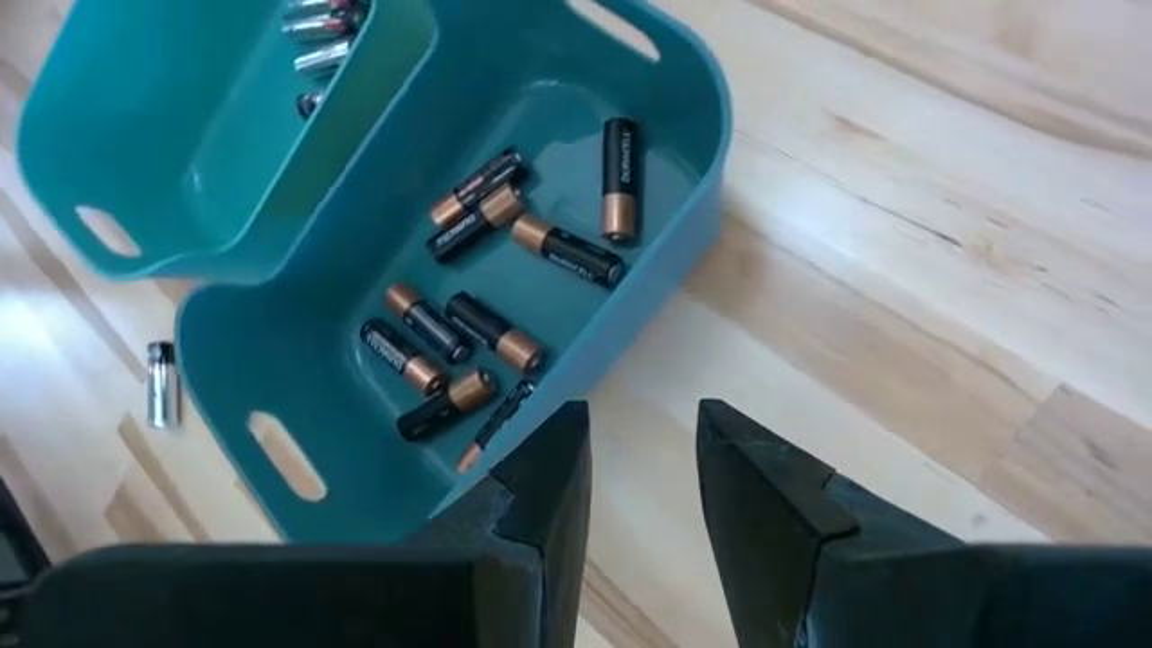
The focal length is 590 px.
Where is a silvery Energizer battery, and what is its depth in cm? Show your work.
Position in the image: (162, 423)
Edge pixels: (163, 342), (163, 427)
Apparent size = 427 − 342 = 85 px
Actual size ≈ 4.9 cm
Distance from the camera = focal length × actual size / apparent size = 590 × 4.9 / 85 = 34.0 cm
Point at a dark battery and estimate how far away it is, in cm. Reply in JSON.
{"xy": [382, 335], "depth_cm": 27.0}
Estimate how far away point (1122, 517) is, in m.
0.18
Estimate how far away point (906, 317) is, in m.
0.20
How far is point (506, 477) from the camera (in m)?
0.07
